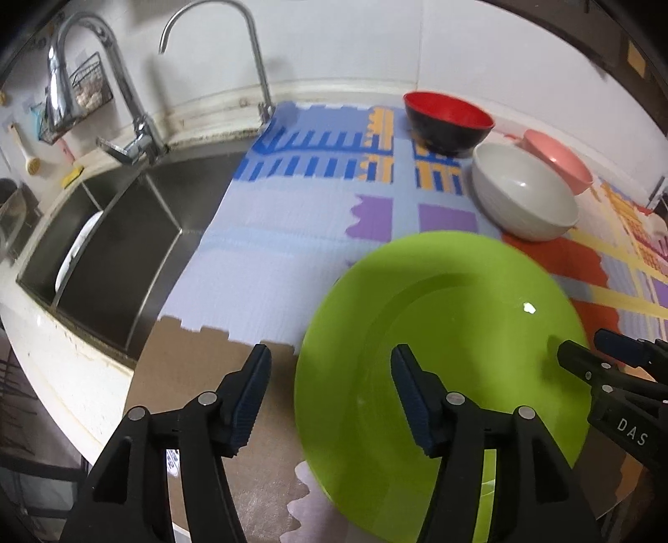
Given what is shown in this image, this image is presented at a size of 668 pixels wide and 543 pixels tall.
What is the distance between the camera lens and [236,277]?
0.665 ft

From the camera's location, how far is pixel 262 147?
0.306 metres

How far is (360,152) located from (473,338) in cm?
24.5

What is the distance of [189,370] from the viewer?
0.534 ft

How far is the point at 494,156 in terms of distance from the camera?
0.702ft

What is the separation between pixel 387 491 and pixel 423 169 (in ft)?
0.993

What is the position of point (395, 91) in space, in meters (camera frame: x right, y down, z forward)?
(0.103, -0.310, 0.319)

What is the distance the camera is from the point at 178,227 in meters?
0.514

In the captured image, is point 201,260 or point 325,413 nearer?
point 325,413

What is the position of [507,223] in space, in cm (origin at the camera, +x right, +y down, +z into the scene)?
(16.1, -5.5, 18.9)

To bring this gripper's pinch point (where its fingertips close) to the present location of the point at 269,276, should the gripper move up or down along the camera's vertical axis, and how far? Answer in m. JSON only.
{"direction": "up", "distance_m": 0.040}

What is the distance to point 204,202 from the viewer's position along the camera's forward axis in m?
0.445

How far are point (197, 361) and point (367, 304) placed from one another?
131 mm

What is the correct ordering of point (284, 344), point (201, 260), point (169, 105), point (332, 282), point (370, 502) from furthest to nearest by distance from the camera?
point (169, 105) > point (201, 260) > point (332, 282) > point (284, 344) > point (370, 502)

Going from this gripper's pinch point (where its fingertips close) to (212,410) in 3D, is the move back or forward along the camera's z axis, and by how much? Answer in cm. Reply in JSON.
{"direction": "back", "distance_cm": 6.2}

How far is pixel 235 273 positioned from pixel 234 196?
0.112 metres

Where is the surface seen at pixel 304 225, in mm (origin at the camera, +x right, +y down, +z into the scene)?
(-23, -53, 226)

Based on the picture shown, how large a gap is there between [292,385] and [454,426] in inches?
4.46

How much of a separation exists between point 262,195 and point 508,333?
26.1 cm

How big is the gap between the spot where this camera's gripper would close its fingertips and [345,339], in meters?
0.019

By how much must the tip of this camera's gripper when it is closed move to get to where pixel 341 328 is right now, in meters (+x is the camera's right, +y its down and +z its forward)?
(0.007, -0.008, 0.018)

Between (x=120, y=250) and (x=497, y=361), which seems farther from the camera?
(x=120, y=250)

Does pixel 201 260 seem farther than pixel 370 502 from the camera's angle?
Yes

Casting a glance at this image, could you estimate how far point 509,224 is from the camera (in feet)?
0.613

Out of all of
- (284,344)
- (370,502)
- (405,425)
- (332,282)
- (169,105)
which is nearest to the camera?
(370,502)

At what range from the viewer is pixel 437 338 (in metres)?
0.156

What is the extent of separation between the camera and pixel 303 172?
0.270m
